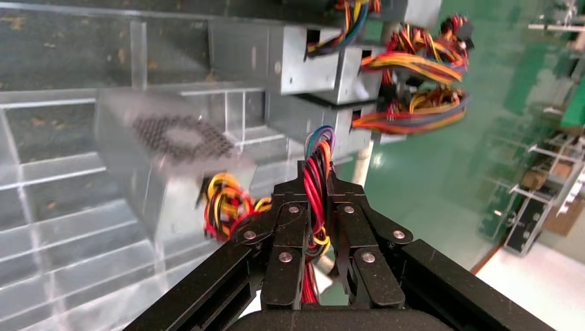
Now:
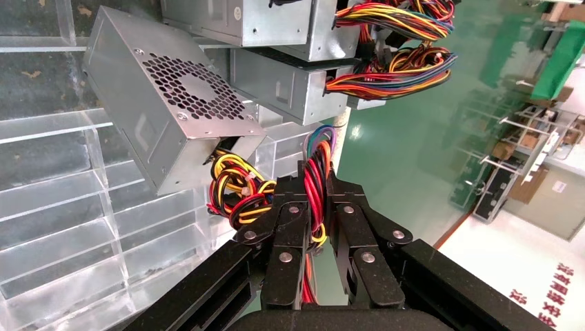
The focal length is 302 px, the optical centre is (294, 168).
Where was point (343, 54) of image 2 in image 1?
[367, 95]
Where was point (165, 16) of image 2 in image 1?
[212, 66]
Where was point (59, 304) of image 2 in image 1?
[107, 318]
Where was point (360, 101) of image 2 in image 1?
[382, 137]
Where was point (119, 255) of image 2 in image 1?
[161, 274]
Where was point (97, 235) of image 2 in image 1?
[143, 255]
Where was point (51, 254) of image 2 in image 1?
[105, 271]
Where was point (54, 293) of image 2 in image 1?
[103, 308]
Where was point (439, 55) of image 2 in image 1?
[455, 96]
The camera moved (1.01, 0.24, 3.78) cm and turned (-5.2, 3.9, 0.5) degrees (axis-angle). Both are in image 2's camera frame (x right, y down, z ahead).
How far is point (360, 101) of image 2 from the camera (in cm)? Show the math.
Same point in image 1: (382, 137)
Lens distortion: small
Corrected for the turn = (382, 137) rotated by (5.2, -3.9, -0.5) degrees = (361, 109)
Parallax in y = 109 - 101 = 8 px, too small to triangulate
Depth ≈ 41.2 cm
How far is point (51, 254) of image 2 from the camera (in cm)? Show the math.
Same point in image 1: (105, 271)
Lens distortion: small
Corrected for the turn = (105, 271) rotated by (5.2, -3.9, -0.5) degrees = (82, 247)
Parallax in x = 82 - 51 = 31 px
Pixels from centre = 82 - 294 = -212 px
Depth = (focal length · move right - pixels from centre · move ahead) / parallax = (302 · 1.01 - (-212) · 3.78) / 31 = (305.02 - (-801.36)) / 31 = 1106.38 / 31 = 35.7 cm
